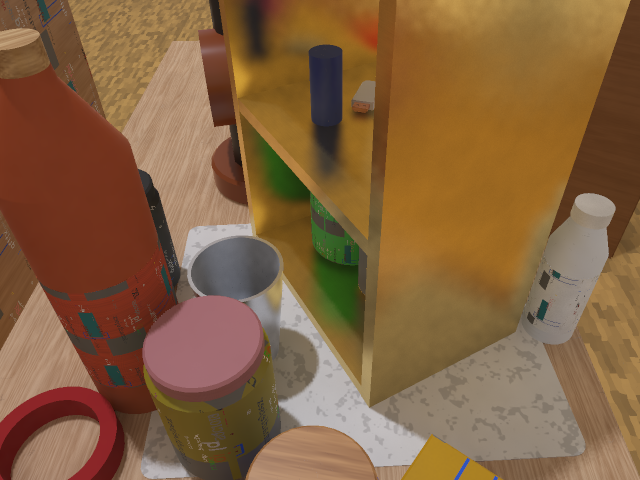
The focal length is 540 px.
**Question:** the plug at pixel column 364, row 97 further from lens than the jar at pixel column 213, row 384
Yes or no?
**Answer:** yes

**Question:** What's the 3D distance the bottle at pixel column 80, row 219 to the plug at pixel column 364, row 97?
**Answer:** 266 mm

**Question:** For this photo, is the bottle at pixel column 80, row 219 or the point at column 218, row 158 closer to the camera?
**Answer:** the bottle at pixel column 80, row 219

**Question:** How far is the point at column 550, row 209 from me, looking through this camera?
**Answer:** 417 mm

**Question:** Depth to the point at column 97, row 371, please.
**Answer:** 432 mm

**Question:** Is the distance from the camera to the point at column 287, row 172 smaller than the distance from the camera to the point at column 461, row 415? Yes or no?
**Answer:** no

